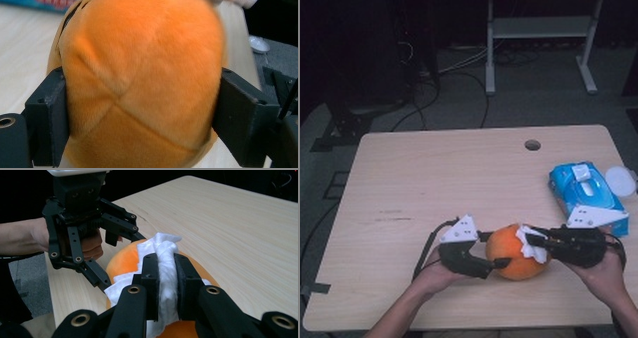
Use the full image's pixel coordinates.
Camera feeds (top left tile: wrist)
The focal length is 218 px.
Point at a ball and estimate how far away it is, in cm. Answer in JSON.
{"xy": [139, 79], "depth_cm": 7.3}
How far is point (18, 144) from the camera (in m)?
0.056
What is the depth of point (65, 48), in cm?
8.2
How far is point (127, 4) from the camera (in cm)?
7.9
